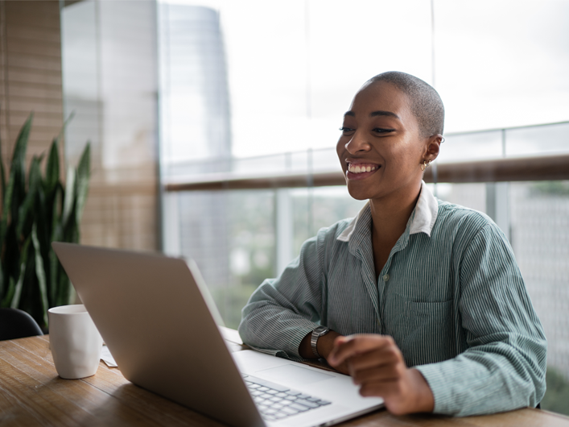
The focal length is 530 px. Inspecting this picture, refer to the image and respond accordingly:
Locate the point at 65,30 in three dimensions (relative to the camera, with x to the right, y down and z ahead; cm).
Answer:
(-159, -133, 383)

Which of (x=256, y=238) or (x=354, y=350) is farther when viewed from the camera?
(x=256, y=238)

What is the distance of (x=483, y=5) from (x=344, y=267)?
4.45 feet

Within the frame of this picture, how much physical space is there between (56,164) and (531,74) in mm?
2742

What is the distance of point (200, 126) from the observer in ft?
12.9

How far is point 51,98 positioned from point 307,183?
2058 millimetres

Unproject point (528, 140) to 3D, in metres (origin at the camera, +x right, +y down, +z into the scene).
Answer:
(0.92, -0.27, 2.00)

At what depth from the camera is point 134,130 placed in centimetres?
418

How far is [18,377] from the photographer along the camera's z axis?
44.1 inches

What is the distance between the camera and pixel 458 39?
218cm

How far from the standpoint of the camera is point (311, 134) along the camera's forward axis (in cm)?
294

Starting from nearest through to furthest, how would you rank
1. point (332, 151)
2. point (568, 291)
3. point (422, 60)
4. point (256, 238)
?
point (568, 291)
point (422, 60)
point (332, 151)
point (256, 238)

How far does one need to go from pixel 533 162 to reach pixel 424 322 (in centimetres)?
105

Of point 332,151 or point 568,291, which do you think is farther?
point 332,151

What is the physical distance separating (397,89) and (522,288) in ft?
1.77

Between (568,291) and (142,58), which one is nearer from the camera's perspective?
(568,291)

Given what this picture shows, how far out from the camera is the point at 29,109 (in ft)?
12.0

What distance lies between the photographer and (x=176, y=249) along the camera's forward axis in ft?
13.9

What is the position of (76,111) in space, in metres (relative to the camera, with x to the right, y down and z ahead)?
(-1.52, -0.75, 3.88)

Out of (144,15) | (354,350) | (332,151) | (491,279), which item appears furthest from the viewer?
(144,15)

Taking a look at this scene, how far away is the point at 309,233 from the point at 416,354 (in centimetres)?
178

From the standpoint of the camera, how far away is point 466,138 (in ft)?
7.20

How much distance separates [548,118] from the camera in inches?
76.3
